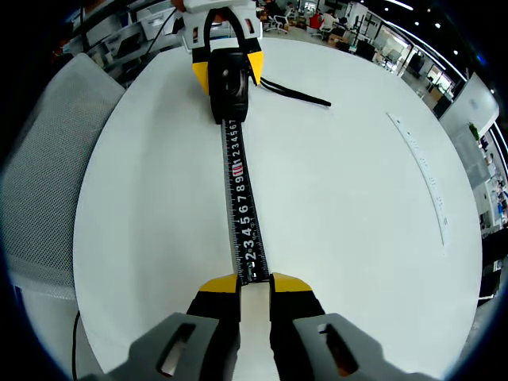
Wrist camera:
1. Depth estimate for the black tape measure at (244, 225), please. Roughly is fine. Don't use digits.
fourteen centimetres
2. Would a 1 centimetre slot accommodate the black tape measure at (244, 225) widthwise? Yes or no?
no
